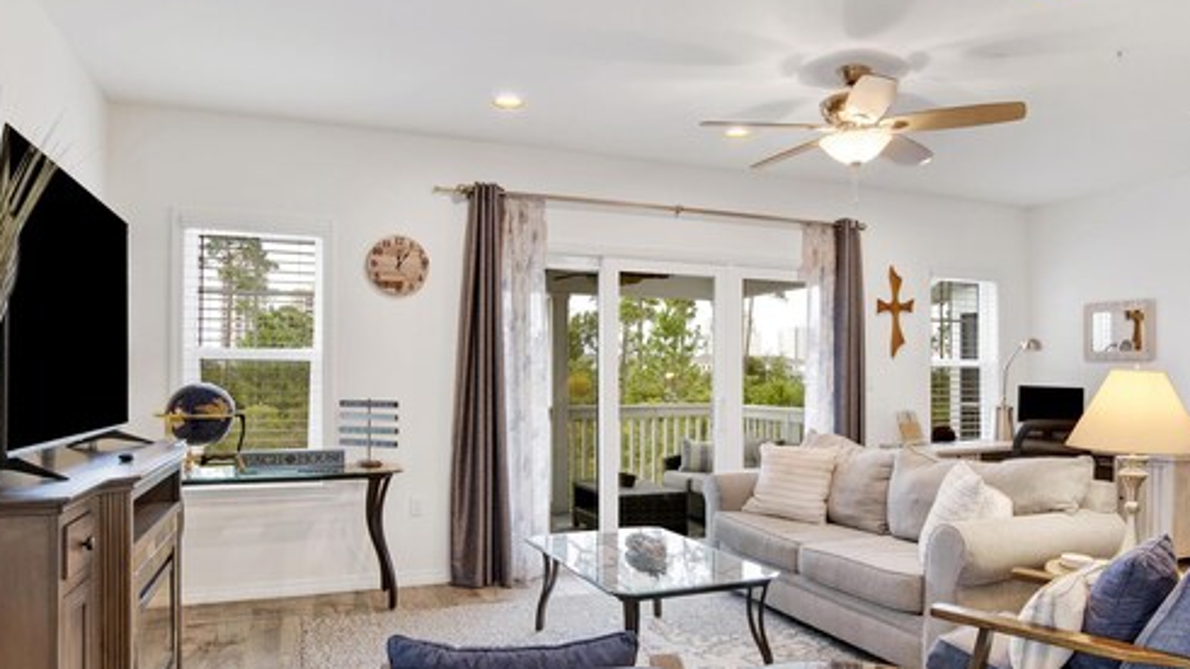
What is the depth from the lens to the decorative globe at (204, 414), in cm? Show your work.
Edges: (162, 415), (237, 415)
Actual size parallel to the image plane ≈ 35.4 cm
Apparent size = 237 − 162 = 75 px
Focal length ≈ 880 px
Distance = focal length × actual size / apparent size = 880 × 35.4 / 75 = 415.4 cm
